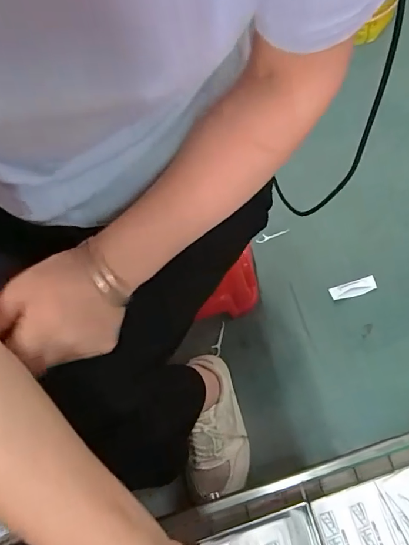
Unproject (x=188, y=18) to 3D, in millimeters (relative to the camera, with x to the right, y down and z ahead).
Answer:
(-4, -127, 235)

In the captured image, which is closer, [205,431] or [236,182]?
[236,182]

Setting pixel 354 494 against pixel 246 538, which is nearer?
pixel 246 538

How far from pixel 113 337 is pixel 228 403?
374 millimetres

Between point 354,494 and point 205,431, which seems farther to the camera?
point 205,431

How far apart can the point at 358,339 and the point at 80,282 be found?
57.8 cm

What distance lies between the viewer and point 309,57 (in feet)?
0.97

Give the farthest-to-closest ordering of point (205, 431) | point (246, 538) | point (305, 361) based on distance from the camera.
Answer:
point (305, 361) → point (205, 431) → point (246, 538)

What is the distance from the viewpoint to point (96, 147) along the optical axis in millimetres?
311

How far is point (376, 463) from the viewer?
39.9 cm

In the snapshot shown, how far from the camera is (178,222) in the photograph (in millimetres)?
368

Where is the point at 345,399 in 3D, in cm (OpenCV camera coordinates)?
(25.7, 23.2, 72.6)

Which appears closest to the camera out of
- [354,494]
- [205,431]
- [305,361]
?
[354,494]

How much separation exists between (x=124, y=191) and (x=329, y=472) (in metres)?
0.34

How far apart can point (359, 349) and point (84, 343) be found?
0.56 metres

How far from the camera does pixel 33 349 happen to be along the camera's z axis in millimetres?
320

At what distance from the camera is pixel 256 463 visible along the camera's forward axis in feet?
2.29

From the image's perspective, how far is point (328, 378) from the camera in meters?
0.75

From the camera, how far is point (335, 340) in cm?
77.0

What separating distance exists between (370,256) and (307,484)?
556 millimetres

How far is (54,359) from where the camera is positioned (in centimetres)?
33.7

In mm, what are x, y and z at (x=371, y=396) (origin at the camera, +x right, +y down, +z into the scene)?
(303, 225, 716)
